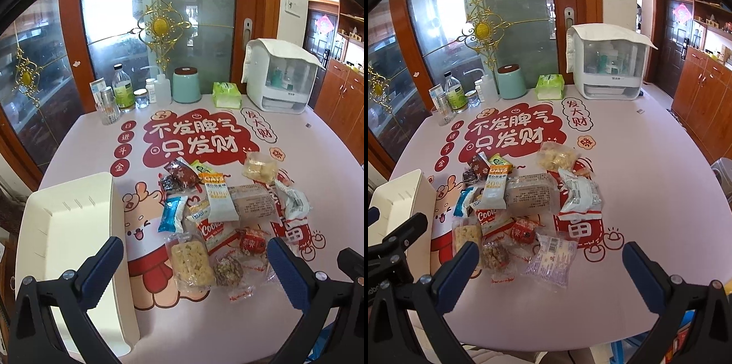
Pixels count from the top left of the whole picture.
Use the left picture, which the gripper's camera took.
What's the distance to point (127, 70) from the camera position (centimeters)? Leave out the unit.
57.0

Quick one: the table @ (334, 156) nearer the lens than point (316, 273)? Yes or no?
no

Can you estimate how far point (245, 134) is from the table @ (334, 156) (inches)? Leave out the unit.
13.4

